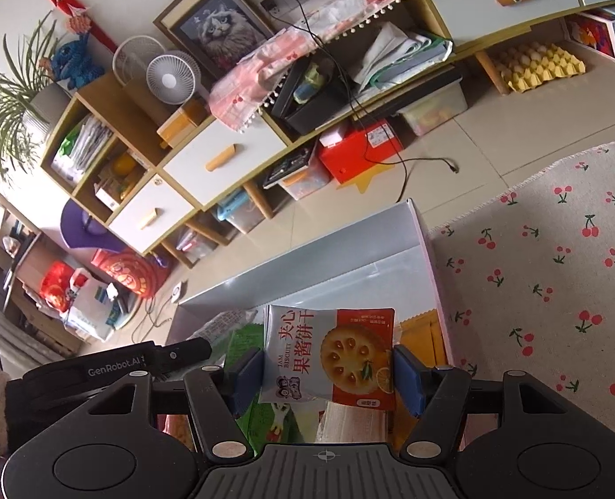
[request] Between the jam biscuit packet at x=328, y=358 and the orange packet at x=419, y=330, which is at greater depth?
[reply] The orange packet
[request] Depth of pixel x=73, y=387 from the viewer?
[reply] 120 millimetres
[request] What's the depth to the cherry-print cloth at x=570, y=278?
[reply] 148 millimetres
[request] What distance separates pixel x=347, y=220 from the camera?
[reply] 872 millimetres
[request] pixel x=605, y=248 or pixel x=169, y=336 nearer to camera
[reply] Pixel x=605, y=248
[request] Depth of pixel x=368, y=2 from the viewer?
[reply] 643 millimetres
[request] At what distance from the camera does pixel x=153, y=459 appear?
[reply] 48 millimetres
